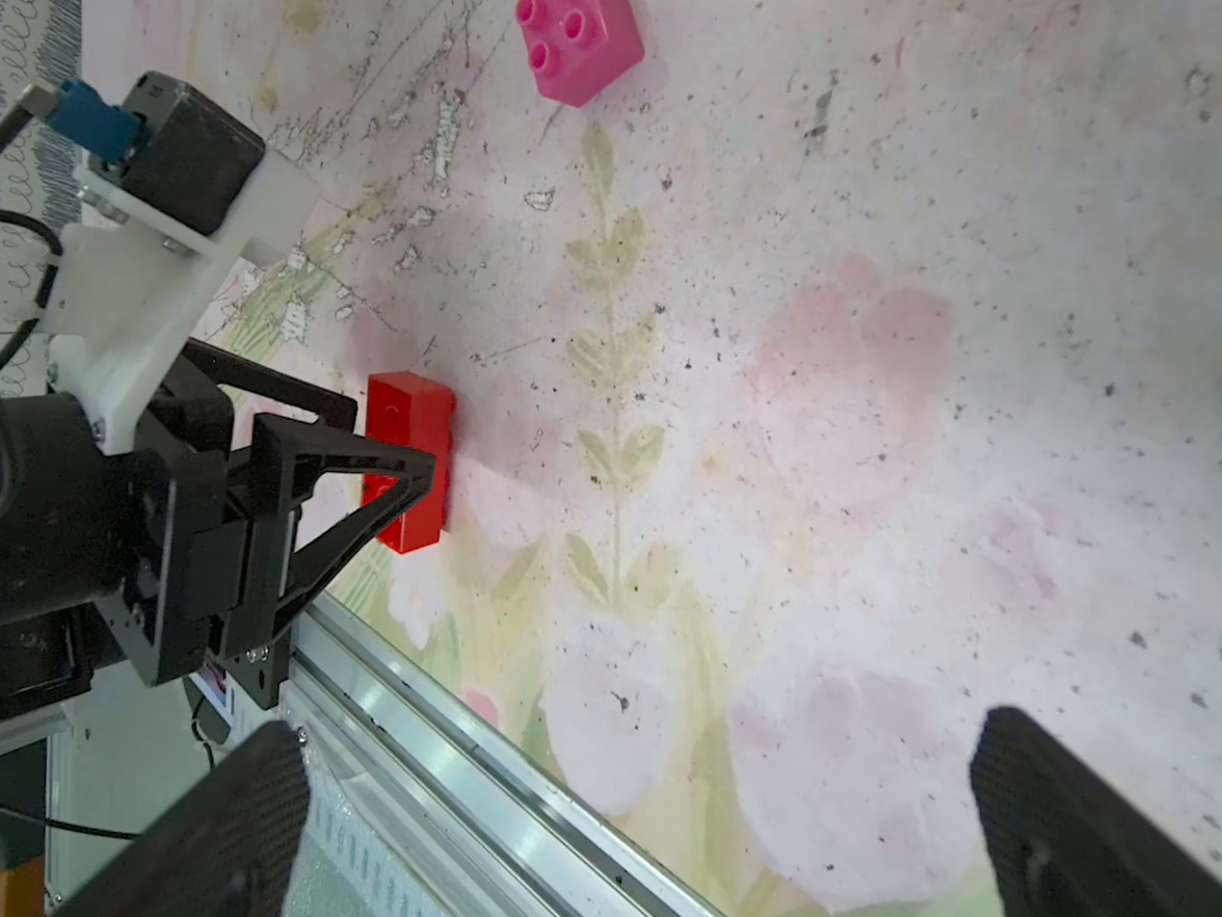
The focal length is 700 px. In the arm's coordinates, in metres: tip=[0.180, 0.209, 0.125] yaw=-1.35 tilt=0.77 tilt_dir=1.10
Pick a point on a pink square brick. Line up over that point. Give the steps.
Pink square brick: at (581, 24)
Spot straight below the gripper: (893, 558)
Gap right in the picture ≈ -0.084 m
Gap up in the picture ≈ 0.144 m
Picture right, in the arm's axes = (cos(yaw), sin(yaw)) = (cos(-1.35), sin(-1.35)) = (0.219, -0.976)
Picture up, in the arm's axes = (-sin(yaw), cos(yaw)) = (0.976, 0.219)
Move = gap right × picture right + gap up × picture up = -0.084 × (0.219, -0.976) + 0.144 × (0.976, 0.219) = (0.122, 0.114) m
Target = tip + move = (0.180, 0.209) + (0.122, 0.114) = (0.302, 0.323) m
Length of the move = √(0.122² + 0.114²) = 0.167 m
Lined up before the move (within 0.02 m)? 0.167 ≥ 0.02, so no
